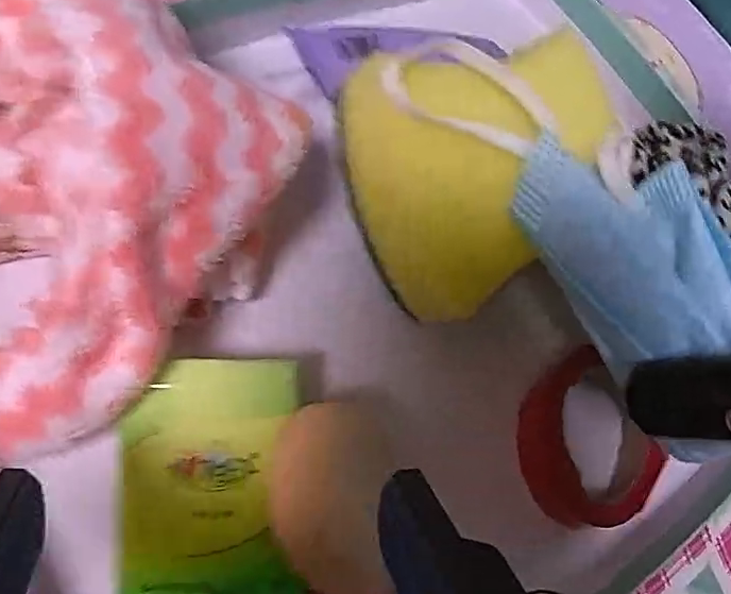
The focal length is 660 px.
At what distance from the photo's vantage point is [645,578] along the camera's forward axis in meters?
0.166

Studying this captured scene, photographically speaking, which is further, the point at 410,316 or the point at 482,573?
the point at 410,316

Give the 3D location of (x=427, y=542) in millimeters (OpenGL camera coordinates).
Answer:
(11, -37, -95)

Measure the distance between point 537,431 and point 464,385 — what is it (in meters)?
0.028

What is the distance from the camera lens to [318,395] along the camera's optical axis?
0.190 metres

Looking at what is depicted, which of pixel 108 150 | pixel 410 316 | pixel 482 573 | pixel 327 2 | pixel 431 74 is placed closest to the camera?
pixel 482 573

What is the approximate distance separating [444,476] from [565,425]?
0.157 ft

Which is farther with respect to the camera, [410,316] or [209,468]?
[410,316]

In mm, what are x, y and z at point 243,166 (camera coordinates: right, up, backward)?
(-28, 31, -150)

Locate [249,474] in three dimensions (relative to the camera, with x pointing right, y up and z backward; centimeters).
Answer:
(-2.7, -4.3, -15.3)

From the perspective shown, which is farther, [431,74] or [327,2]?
[327,2]

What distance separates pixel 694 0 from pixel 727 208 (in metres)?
0.810

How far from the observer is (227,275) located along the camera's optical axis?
0.575 feet

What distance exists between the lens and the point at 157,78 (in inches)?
5.29

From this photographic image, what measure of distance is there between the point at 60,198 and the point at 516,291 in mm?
151

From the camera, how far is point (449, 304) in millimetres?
185

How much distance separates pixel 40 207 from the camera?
0.450ft

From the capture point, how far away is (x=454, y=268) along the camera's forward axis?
0.581ft

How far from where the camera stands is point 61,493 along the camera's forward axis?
0.159 meters

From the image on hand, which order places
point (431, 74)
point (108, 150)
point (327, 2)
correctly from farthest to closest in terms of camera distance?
point (327, 2)
point (431, 74)
point (108, 150)

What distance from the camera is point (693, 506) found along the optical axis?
0.194 metres

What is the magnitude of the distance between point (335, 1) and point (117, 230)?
6.23 inches

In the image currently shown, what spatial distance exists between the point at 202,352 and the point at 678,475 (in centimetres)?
17.4
